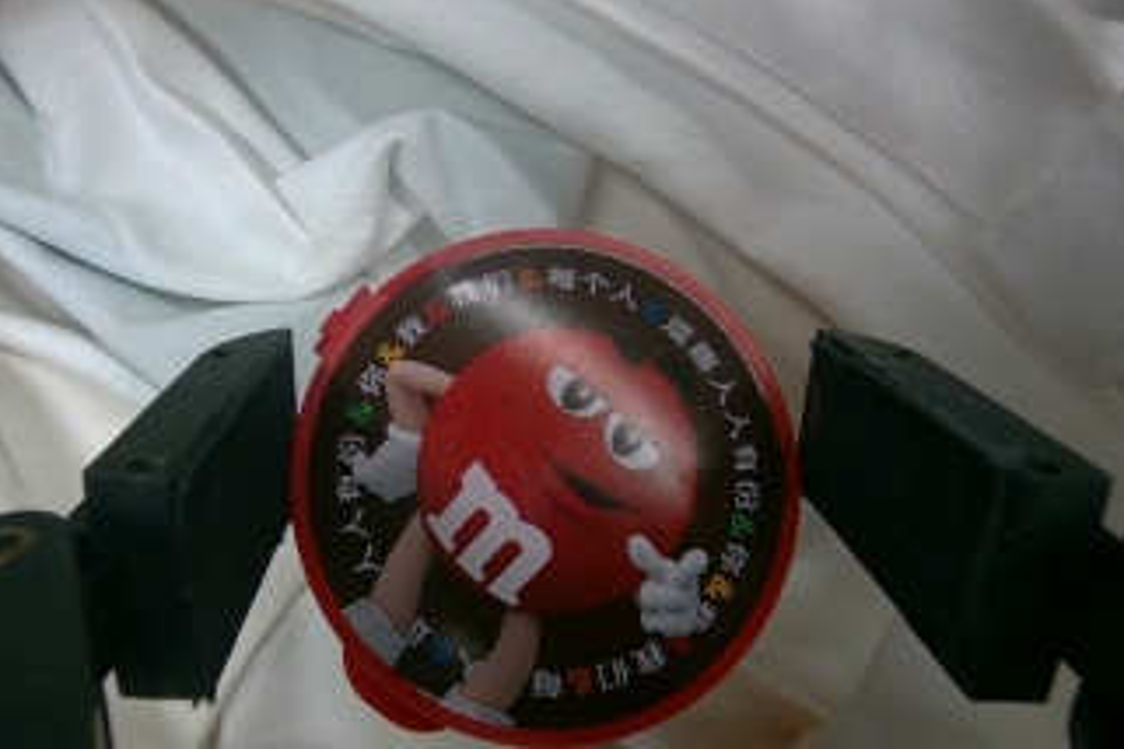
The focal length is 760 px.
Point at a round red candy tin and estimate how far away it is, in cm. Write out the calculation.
Position in the image: (544, 495)
Opposite edges: (295, 488), (796, 488)
Span in the image = 796 - 295 = 501 px
Physical span ≈ 5.3 cm
Distance = focal length * physical span / span in the image = 760 * 5.3 / 501 = 8.0 cm
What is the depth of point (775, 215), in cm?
12.8
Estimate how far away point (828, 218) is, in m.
0.12
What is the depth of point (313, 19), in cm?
19.0
